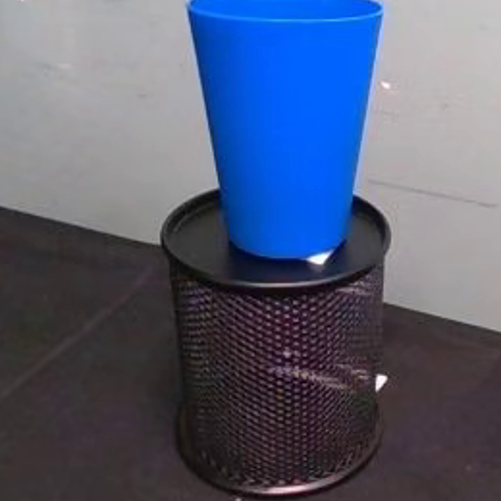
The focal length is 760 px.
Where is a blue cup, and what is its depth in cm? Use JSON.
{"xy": [286, 54], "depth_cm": 22.0}
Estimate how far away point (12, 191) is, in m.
0.91
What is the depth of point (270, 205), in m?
0.25
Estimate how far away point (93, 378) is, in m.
0.36
